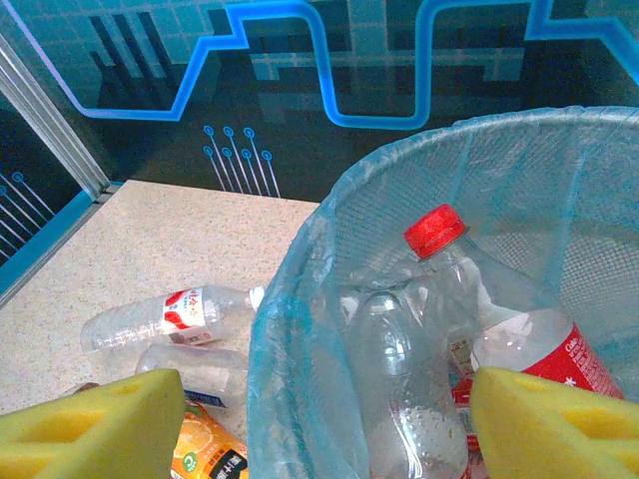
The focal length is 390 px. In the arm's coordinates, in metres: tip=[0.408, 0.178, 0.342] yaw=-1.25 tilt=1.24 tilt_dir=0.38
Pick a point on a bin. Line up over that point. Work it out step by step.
Bin: at (300, 299)
Going straight down, the gripper lands: below the image
Offset right in the image: about -0.020 m
Offset up in the image: about 0.063 m
Image right, in the arm's axes = (cos(yaw), sin(yaw)) = (cos(-1.25), sin(-1.25)) = (0.315, -0.949)
Image up, in the arm's axes = (-sin(yaw), cos(yaw)) = (0.949, 0.315)
Move = offset right * image right + offset up * image up = -0.020 * (0.315, -0.949) + 0.063 * (0.949, 0.315) = (0.053, 0.039) m
Target = tip + move = (0.408, 0.178) + (0.053, 0.039) = (0.461, 0.217) m
Distance to move = sqrt(0.053^2 + 0.039^2) = 0.066 m
Lined up already (within 0.02 m)? 0.066 >= 0.02, so no
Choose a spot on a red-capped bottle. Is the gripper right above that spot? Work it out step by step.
Red-capped bottle: at (520, 339)
Going straight down, the gripper lands: below the image
Offset right in the image: about 0.079 m
Offset up in the image: about 0.057 m
Image right, in the arm's axes = (cos(yaw), sin(yaw)) = (cos(-1.25), sin(-1.25)) = (0.315, -0.949)
Image up, in the arm's axes = (-sin(yaw), cos(yaw)) = (0.949, 0.315)
Move = offset right * image right + offset up * image up = 0.079 * (0.315, -0.949) + 0.057 * (0.949, 0.315) = (0.079, -0.057) m
Target = tip + move = (0.408, 0.178) + (0.079, -0.057) = (0.487, 0.121) m
Distance to move = sqrt(0.079^2 + (-0.057)^2) = 0.097 m
Lined up (within 0.02 m)? 0.097 >= 0.02, so no
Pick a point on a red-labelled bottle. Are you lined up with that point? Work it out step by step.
Red-labelled bottle: at (170, 313)
Going straight down, the gripper lands: below the image
Offset right in the image: about -0.228 m
Offset up in the image: about 0.218 m
Image right, in the arm's axes = (cos(yaw), sin(yaw)) = (cos(-1.25), sin(-1.25)) = (0.315, -0.949)
Image up, in the arm's axes = (-sin(yaw), cos(yaw)) = (0.949, 0.315)
Move = offset right * image right + offset up * image up = -0.228 * (0.315, -0.949) + 0.218 * (0.949, 0.315) = (0.135, 0.285) m
Target = tip + move = (0.408, 0.178) + (0.135, 0.285) = (0.543, 0.463) m
Distance to move = sqrt(0.135^2 + 0.285^2) = 0.315 m
Lined up (within 0.02 m)? 0.315 >= 0.02, so no
